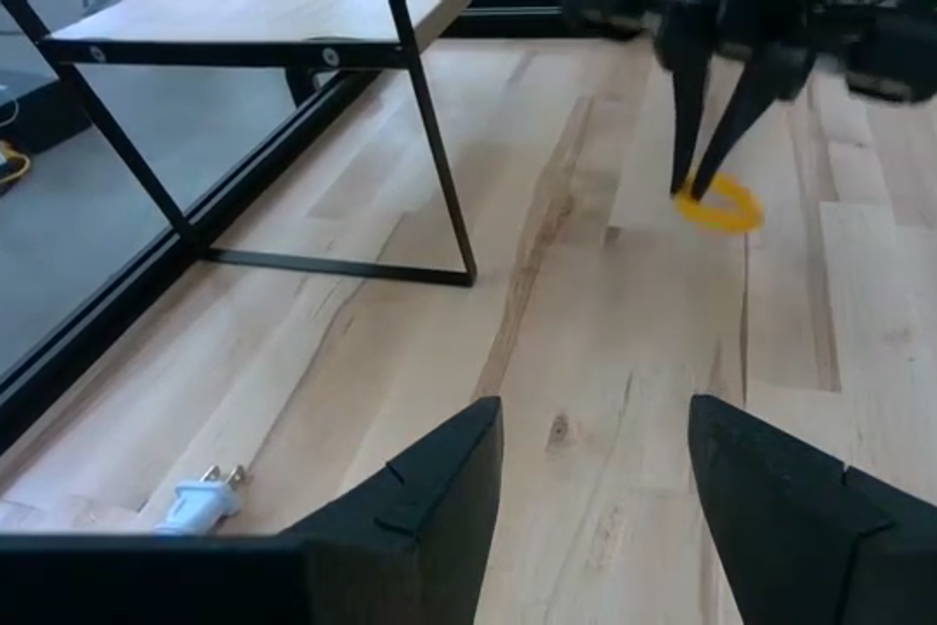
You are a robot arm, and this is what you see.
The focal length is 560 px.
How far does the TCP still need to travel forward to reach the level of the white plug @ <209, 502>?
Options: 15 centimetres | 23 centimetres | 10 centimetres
10 centimetres
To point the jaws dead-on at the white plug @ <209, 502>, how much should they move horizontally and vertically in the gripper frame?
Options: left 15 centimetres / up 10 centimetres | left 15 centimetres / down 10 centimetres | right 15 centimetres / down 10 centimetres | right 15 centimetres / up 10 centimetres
left 15 centimetres / down 10 centimetres
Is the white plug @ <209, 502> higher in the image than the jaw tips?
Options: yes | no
no
